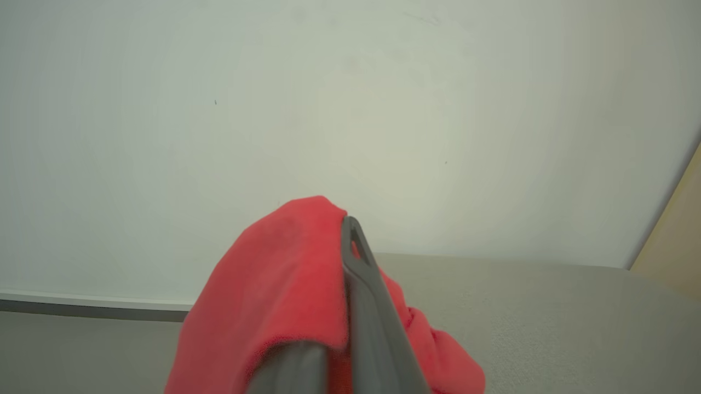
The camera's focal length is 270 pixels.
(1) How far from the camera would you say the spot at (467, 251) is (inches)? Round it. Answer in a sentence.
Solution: The spot at (467, 251) is at a depth of 31 inches.
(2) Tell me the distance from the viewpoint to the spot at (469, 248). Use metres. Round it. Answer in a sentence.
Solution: The spot at (469, 248) appears at a camera distance of 0.79 metres.
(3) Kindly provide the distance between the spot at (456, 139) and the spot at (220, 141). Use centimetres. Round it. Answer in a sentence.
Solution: Between the spot at (456, 139) and the spot at (220, 141), the distance is 56 centimetres.
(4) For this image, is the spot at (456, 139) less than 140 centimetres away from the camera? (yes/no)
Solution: yes
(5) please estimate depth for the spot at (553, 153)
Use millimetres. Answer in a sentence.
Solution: The range from the camera to the spot at (553, 153) is 712 millimetres.
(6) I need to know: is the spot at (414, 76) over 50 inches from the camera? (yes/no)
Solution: no
